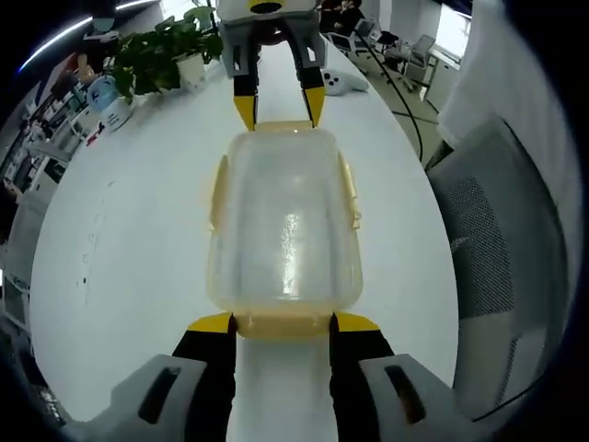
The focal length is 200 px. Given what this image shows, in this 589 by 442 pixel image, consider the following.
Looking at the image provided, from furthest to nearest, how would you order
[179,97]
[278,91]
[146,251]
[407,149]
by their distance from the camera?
[179,97]
[278,91]
[407,149]
[146,251]

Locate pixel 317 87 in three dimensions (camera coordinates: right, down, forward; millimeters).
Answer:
(28, -135, 159)

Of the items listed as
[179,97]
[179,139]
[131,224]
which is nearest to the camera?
[131,224]

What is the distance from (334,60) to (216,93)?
0.44 meters

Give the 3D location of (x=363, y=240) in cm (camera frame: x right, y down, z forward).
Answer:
(8.5, 2.0, 21.3)

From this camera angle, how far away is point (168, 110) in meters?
0.38

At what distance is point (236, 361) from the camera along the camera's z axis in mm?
158

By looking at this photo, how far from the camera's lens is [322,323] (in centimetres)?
10.7

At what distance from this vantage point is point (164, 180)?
0.874 ft

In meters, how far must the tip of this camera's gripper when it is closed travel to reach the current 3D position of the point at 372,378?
0.08

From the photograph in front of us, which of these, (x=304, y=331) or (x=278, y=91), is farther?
(x=278, y=91)

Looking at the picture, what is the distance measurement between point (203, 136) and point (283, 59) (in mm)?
474

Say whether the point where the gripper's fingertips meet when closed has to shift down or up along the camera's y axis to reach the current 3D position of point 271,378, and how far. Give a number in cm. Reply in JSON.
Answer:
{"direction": "down", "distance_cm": 10.6}

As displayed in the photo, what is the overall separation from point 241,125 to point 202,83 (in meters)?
0.29

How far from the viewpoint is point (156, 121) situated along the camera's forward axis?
1.192 ft

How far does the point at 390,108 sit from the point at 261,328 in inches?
92.71

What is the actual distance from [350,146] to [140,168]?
1.272ft

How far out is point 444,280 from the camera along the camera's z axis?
18.5 cm

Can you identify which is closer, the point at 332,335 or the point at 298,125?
the point at 332,335

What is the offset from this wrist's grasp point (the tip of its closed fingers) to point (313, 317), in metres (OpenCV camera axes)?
(0.016, 0.005, -0.018)

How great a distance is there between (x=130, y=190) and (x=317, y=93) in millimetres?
343

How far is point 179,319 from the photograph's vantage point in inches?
6.95

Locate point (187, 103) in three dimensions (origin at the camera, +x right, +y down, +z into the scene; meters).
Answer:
(-0.266, -0.309, 0.383)

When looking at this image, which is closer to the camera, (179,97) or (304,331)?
(304,331)

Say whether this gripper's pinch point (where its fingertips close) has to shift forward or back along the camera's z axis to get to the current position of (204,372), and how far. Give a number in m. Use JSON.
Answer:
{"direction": "back", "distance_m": 0.073}

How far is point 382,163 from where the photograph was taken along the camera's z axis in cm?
26.6

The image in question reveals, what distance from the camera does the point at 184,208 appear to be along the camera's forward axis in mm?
240
